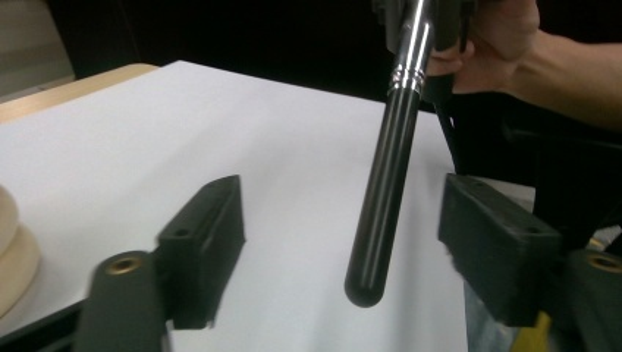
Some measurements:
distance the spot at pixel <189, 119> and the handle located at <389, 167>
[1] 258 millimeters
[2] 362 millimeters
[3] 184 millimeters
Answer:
2
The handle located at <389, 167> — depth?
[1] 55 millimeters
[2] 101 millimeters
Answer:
2
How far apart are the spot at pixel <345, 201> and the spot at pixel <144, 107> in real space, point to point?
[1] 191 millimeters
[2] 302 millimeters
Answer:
2
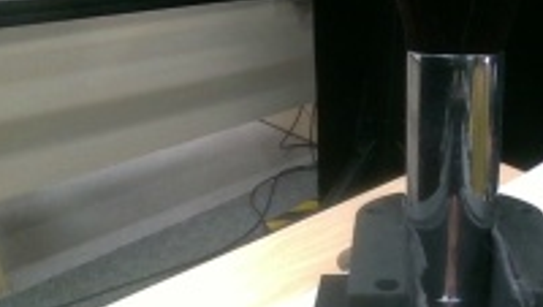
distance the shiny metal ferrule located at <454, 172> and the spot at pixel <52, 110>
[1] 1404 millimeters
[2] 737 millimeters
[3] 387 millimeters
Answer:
1
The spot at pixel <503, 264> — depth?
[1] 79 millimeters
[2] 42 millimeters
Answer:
1
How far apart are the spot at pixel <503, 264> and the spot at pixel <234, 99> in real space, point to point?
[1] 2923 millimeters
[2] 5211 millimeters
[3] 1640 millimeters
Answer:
3
